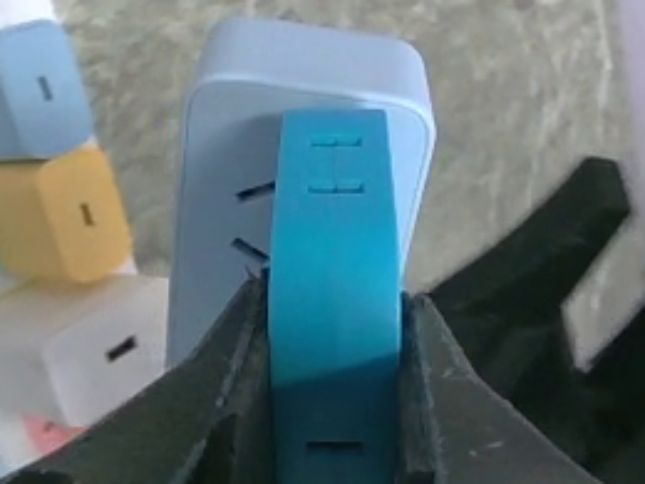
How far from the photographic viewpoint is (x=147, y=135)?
43.0 centimetres

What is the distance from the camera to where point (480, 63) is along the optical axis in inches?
24.55

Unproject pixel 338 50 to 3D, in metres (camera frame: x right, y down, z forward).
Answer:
(0.003, -0.031, 0.158)

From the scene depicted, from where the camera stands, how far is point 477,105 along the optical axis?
622mm

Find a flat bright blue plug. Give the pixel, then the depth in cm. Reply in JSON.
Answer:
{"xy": [338, 338], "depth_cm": 12.1}

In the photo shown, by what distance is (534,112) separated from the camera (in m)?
0.68

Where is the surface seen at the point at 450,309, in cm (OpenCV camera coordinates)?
(3.4, 1.8, 25.9)

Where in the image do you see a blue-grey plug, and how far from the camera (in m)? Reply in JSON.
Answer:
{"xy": [8, 90], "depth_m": 0.302}

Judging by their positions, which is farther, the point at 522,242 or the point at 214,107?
the point at 522,242

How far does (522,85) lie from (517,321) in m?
0.43

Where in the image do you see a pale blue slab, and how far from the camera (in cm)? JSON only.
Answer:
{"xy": [226, 145], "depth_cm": 15.7}

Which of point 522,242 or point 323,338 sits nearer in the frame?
point 323,338

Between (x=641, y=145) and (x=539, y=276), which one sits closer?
(x=539, y=276)

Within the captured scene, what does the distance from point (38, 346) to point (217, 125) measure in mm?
166

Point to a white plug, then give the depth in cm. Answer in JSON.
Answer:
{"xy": [70, 351], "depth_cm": 30.4}

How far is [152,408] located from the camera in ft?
0.32

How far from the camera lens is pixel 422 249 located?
1.909ft

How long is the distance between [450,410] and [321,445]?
15mm

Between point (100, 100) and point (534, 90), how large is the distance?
363 mm

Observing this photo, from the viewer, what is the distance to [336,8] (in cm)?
51.9

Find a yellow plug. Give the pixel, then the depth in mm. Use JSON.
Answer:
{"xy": [50, 214], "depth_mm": 313}

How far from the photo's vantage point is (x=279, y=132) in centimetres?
15.2
